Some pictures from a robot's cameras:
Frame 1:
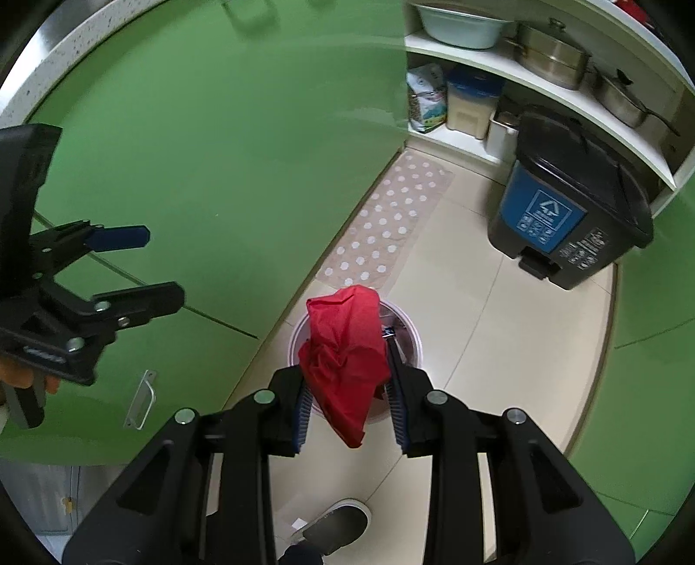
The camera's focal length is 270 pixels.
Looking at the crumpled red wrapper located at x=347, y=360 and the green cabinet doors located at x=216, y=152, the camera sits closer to the crumpled red wrapper.
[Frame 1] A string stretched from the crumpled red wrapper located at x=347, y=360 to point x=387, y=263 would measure 68.0 cm.
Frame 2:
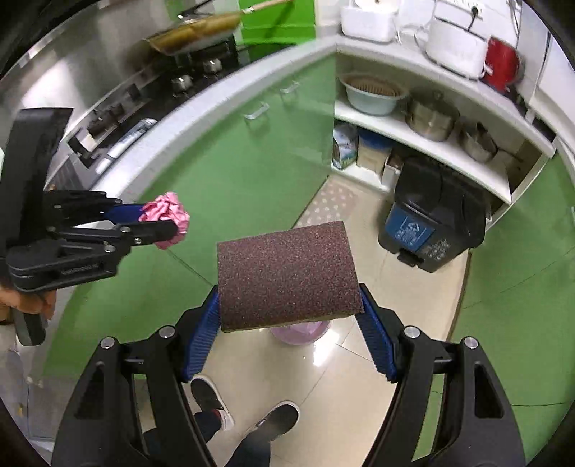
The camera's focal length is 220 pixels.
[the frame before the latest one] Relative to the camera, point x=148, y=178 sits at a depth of 22.7 cm.
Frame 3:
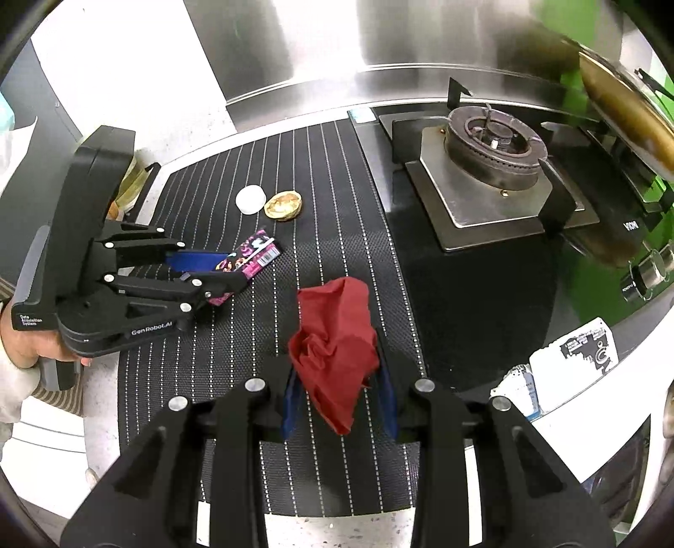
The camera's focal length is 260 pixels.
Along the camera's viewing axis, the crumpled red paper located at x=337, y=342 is 8.6 cm out.
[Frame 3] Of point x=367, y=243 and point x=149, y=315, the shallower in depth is point x=149, y=315.
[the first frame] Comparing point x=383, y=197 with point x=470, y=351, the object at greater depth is point x=383, y=197.
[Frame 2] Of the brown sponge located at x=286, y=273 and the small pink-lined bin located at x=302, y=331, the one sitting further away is the small pink-lined bin.
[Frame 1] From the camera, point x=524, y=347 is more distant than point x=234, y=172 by 25.7 cm.
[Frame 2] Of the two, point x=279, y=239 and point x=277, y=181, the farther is point x=277, y=181.
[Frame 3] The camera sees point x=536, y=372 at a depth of 13.7 cm.
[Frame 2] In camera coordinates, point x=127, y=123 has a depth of 35.9 cm.
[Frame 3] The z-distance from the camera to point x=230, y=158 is 32.4 cm.
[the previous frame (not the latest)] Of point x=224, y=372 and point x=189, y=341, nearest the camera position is point x=189, y=341.
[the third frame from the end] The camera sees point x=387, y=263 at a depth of 75.7 cm.
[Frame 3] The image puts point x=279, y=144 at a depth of 31.7 cm.
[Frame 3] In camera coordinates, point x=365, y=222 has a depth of 22.8 cm.
